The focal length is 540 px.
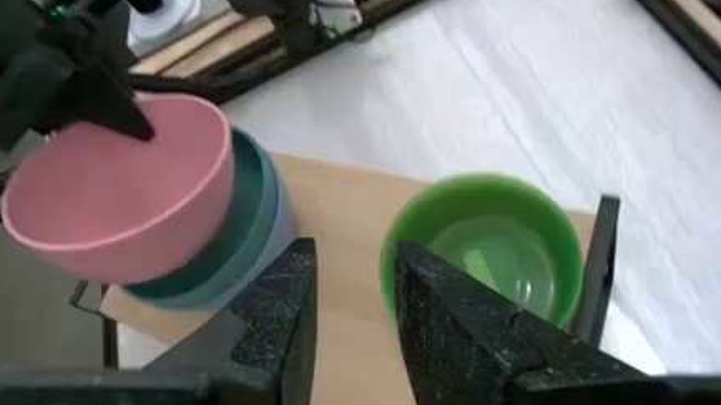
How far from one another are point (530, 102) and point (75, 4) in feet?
2.781

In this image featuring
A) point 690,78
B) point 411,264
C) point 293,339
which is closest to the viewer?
point 293,339

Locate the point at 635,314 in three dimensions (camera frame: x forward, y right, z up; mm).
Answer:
(490, 235, -96)

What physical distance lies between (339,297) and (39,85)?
0.259m

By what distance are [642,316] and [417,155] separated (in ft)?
0.887

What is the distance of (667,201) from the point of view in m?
0.519

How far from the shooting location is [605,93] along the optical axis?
0.582 m

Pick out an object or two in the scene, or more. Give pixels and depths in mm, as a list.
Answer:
- green bowl (484, 249): 375 mm
- teal bowl (243, 221): 381 mm
- pink bowl (115, 188): 387 mm

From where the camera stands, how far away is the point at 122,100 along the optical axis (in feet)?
1.196

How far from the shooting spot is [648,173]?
1.755ft

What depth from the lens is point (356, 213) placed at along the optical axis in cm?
45.1

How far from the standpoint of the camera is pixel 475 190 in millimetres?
364

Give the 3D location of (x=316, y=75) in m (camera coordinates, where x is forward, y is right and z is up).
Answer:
(0.732, -0.062, 0.176)

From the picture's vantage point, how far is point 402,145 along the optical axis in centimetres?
64.0

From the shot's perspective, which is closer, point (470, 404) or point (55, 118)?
point (470, 404)

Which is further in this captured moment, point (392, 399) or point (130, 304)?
point (130, 304)

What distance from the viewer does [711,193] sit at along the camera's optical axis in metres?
0.509

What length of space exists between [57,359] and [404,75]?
1800 mm
